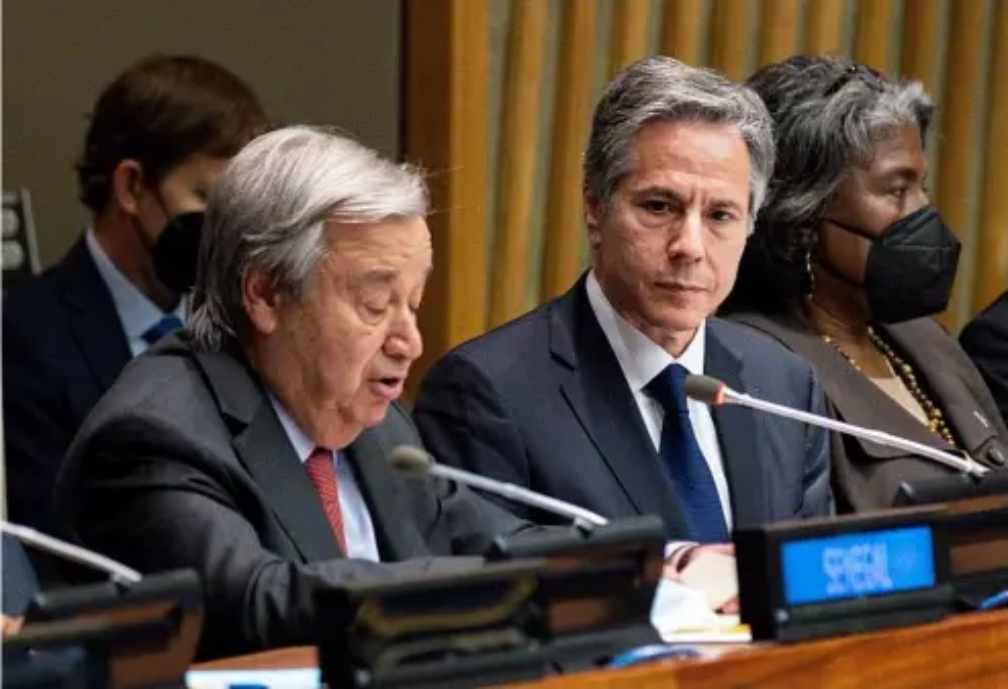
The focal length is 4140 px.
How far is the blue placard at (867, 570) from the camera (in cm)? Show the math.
Opposite edges: (781, 574), (934, 556)
Physical size ≈ 16.7 cm
Size in pixels = √((934 - 781)² + (574 - 556)²) = 154 px
Depth = focal length × physical size / size in pixels = 4140 × 16.7 / 154 = 448.9 cm
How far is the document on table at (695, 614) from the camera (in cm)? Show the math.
Opposite edges: (651, 609), (751, 637)
Physical size ≈ 12.2 cm
Size in pixels = √((751 - 651)² + (637 - 609)²) = 104 px
Depth = focal length × physical size / size in pixels = 4140 × 12.2 / 104 = 485.7 cm
